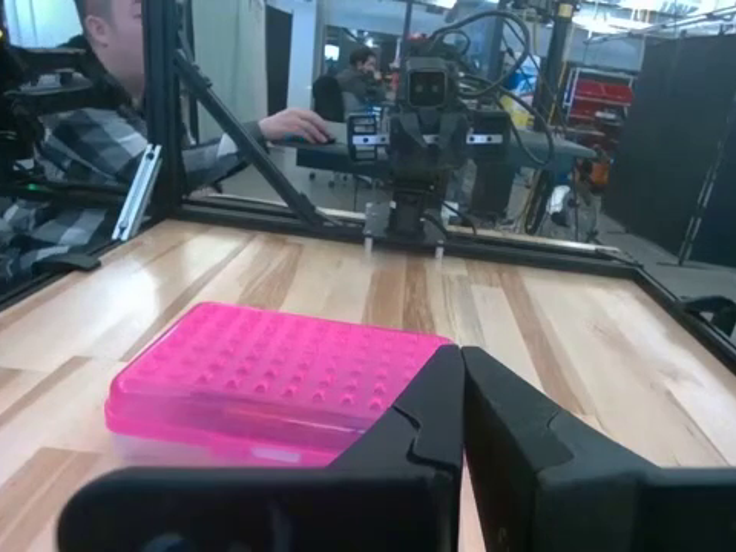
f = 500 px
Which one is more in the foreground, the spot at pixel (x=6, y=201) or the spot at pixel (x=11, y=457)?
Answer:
spot at pixel (x=11, y=457)
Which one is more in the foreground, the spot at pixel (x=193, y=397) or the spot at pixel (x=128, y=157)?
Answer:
spot at pixel (x=193, y=397)
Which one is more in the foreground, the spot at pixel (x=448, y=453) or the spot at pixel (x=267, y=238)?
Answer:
spot at pixel (x=448, y=453)
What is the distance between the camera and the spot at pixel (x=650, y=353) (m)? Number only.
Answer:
0.512
